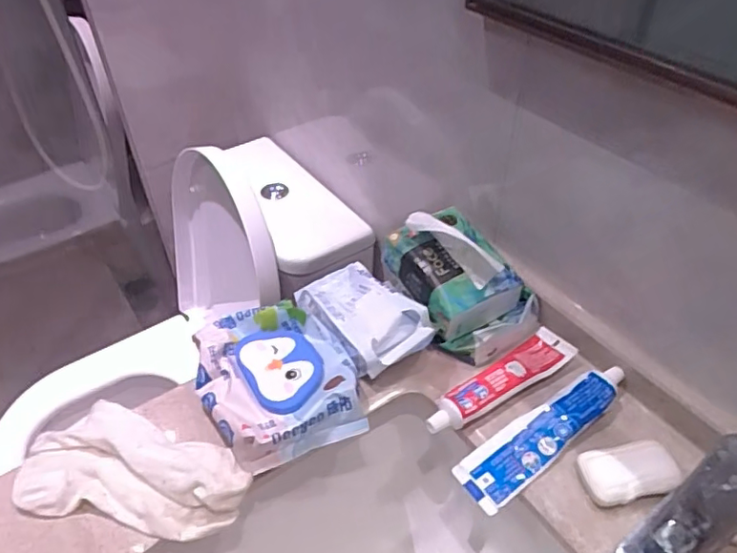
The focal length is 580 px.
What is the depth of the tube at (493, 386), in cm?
57.4
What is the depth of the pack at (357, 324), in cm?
61.6
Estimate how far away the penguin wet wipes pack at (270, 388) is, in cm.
55.5
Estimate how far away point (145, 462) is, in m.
0.494
